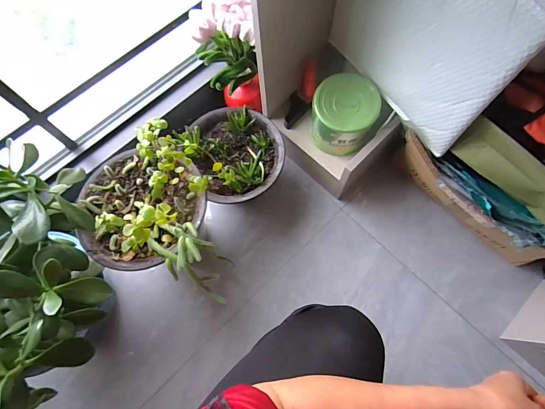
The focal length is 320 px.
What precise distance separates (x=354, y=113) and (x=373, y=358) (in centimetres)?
44.1

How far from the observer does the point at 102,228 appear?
50.9cm

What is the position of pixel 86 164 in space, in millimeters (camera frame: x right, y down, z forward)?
(-424, -91, 724)

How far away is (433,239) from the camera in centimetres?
73.0

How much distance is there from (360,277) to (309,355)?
1.259ft

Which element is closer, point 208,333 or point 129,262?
point 129,262

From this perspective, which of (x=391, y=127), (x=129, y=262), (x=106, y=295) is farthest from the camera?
(x=391, y=127)

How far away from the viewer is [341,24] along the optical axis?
62.5cm

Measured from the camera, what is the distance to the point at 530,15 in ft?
1.116

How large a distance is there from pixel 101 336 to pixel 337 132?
2.230ft

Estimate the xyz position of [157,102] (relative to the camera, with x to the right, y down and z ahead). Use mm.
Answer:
(-269, -237, 741)

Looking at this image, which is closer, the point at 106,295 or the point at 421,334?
the point at 106,295

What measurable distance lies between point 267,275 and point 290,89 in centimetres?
42.6

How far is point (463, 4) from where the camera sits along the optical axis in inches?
15.77

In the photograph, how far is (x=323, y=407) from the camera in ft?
1.012

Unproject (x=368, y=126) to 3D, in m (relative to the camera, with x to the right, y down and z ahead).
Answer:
(0.191, -0.155, 0.627)

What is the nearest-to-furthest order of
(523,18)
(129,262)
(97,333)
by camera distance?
1. (523,18)
2. (129,262)
3. (97,333)

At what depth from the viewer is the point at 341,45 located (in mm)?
657

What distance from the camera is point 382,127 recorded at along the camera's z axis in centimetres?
64.5

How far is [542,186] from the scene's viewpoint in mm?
472

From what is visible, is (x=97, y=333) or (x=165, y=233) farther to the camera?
(x=97, y=333)

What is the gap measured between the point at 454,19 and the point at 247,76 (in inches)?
16.12

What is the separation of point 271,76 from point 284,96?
0.107 m
